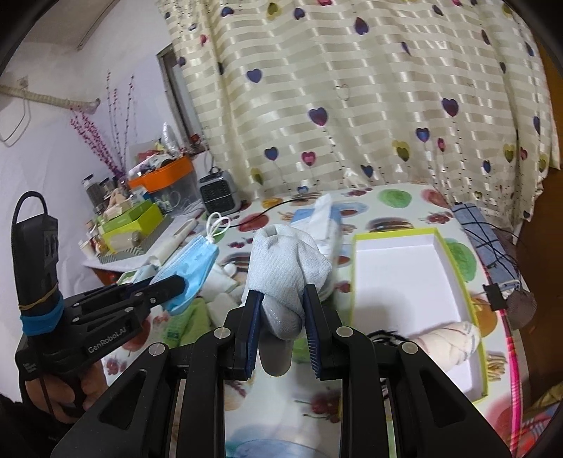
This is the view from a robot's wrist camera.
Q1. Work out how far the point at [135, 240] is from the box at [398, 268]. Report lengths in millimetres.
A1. The actual distance between the point at [135, 240] and the box at [398, 268] is close to 733 mm.

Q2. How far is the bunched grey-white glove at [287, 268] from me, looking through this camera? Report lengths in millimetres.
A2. In this image, the depth of the bunched grey-white glove at [287, 268] is roughly 115 mm.

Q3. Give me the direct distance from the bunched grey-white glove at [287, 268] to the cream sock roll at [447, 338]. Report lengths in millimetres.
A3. The distance from the bunched grey-white glove at [287, 268] to the cream sock roll at [447, 338] is 177 mm.

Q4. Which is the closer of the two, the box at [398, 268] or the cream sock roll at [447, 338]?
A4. Between the cream sock roll at [447, 338] and the box at [398, 268], the nearer to the camera turns out to be the cream sock roll.

